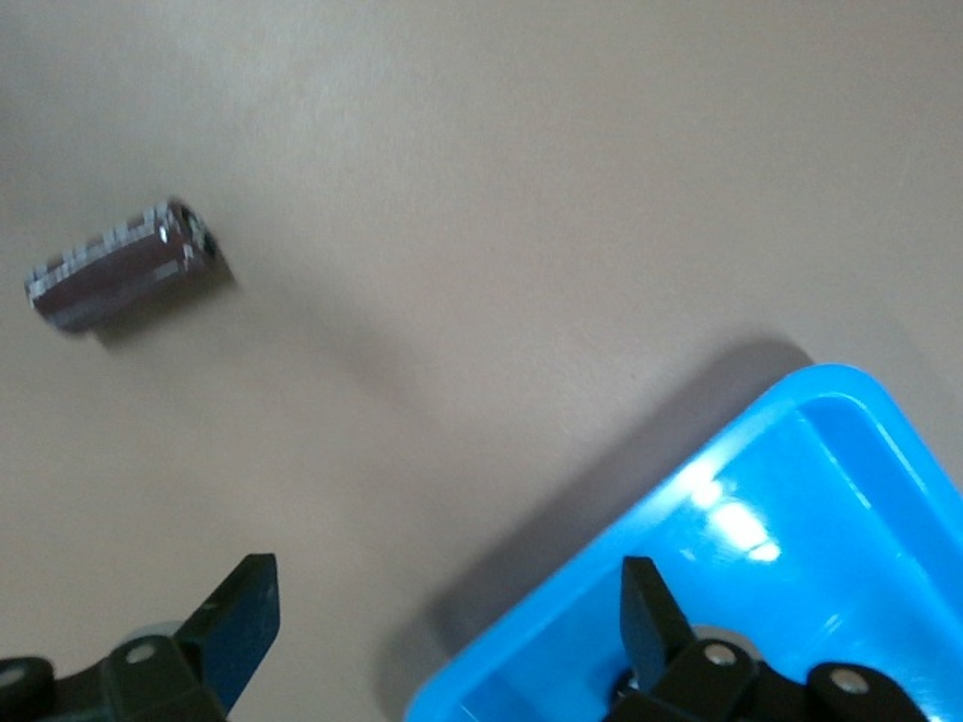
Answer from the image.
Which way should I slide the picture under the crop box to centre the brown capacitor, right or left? right
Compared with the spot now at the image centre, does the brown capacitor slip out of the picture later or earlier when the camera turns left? later
